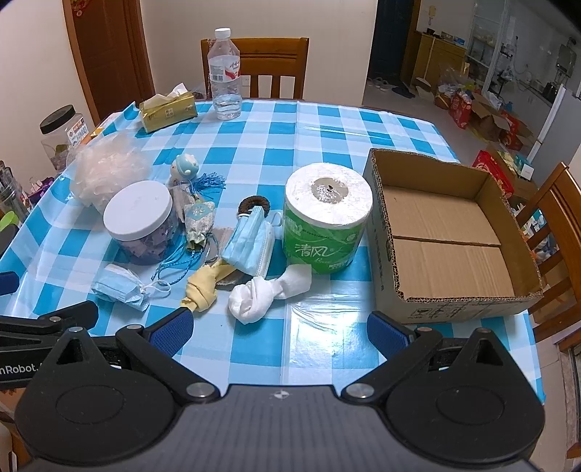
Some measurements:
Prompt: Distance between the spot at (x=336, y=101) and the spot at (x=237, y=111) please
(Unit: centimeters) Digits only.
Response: 177.2

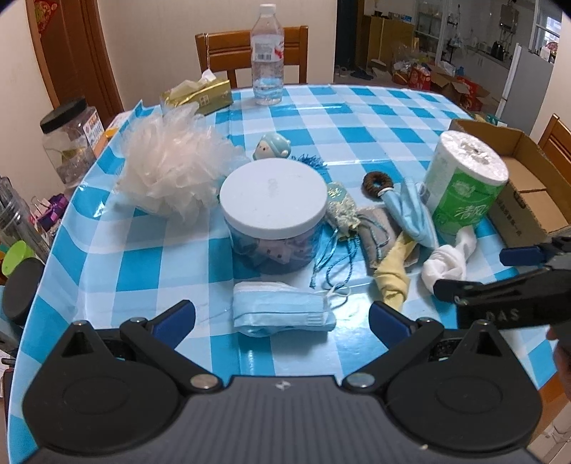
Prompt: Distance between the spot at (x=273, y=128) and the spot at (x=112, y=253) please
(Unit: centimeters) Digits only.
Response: 33.2

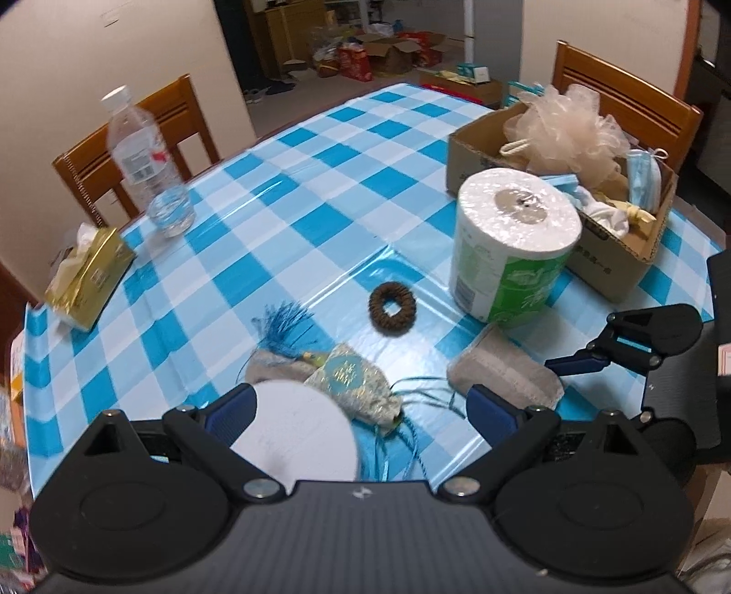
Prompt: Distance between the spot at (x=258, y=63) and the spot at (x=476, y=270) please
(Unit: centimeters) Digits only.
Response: 410.6

